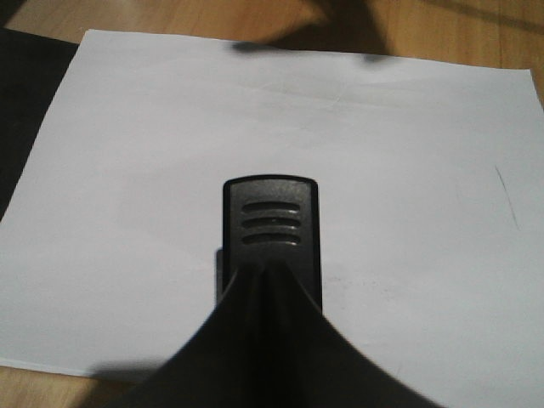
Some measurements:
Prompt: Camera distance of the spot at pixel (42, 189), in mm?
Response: approximately 229 mm

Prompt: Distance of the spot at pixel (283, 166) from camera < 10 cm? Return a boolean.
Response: false

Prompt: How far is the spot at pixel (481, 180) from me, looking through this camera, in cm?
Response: approximately 22.7 cm

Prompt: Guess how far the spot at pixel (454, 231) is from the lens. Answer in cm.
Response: approximately 21.4 cm

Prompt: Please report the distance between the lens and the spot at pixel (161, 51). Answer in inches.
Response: approximately 11.1 in

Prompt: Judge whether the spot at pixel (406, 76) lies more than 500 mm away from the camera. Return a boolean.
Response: false

